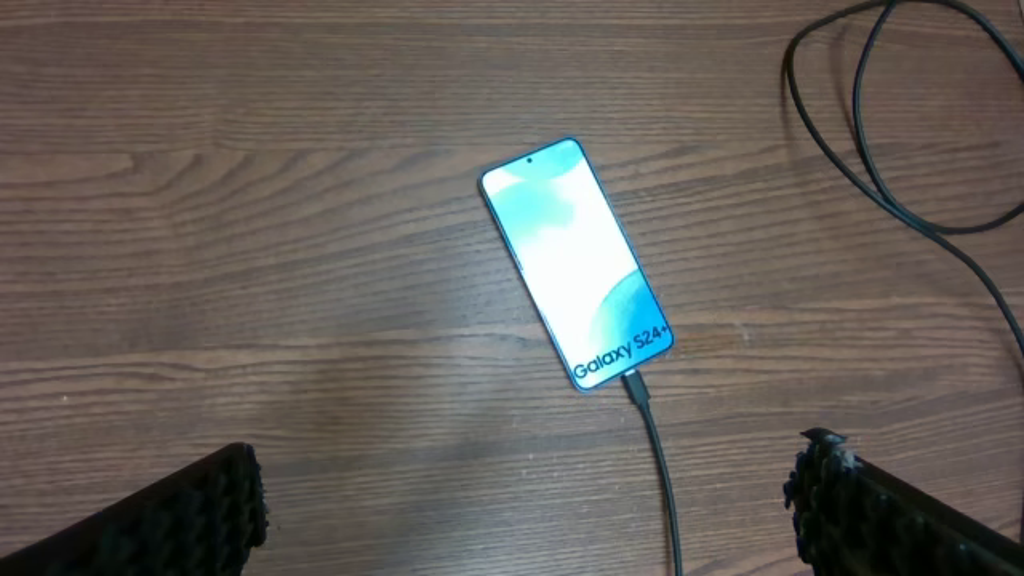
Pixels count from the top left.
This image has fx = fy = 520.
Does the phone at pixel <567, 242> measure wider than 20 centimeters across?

nope

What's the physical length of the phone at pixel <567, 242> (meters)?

approx. 0.156 meters

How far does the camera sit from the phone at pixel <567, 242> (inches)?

approx. 13.5 inches

